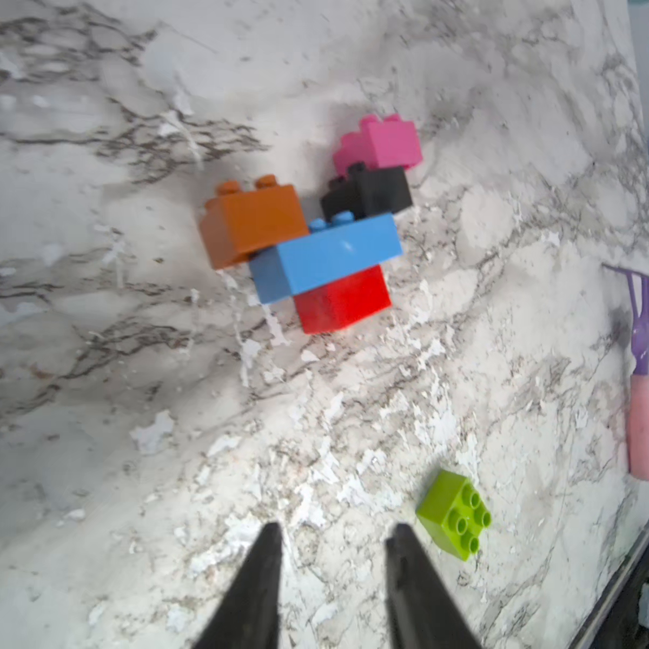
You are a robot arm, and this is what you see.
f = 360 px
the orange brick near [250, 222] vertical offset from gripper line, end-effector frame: 0.06 metres up
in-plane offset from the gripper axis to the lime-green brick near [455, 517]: 0.07 metres right / 0.09 metres down
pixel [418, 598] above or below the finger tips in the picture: below
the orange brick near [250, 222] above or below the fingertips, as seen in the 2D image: above
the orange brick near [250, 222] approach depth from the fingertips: 0.07 metres
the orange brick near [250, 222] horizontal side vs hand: left
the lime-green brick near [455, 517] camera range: 0.20 metres
